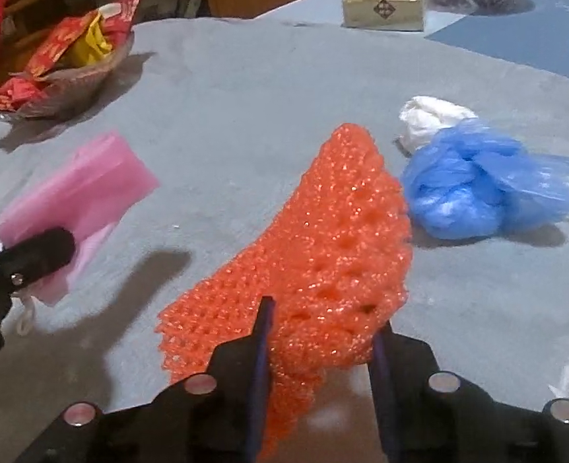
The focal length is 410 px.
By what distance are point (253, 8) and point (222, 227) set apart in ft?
3.573

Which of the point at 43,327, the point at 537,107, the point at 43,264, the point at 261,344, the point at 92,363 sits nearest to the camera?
the point at 261,344

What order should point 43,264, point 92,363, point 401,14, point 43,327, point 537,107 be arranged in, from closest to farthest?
point 43,264 < point 92,363 < point 43,327 < point 537,107 < point 401,14

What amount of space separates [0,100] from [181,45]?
326mm

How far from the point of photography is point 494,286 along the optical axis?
0.668 ft

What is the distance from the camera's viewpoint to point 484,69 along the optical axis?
37.7 cm

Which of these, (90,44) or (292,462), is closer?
(292,462)

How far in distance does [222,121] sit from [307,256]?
31.1 cm

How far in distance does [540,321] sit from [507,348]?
1.02 inches

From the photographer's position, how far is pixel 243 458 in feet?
0.223

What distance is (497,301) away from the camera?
0.197m

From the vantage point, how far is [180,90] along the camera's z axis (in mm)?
490

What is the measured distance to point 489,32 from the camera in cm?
47.4

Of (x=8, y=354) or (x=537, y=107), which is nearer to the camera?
(x=8, y=354)

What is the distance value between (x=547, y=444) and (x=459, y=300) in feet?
0.508

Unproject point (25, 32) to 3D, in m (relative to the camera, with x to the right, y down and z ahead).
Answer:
(-0.892, -0.641, 1.039)

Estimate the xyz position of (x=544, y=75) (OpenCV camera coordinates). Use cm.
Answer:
(27.7, -16.5, 34.8)

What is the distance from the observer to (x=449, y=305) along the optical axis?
0.204 m

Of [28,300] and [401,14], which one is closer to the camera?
[28,300]

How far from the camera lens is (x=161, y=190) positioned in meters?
0.339

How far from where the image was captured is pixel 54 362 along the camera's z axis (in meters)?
0.231

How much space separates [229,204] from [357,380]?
0.168 m

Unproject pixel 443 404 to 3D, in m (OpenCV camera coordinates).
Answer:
(0.031, 0.035, 0.071)
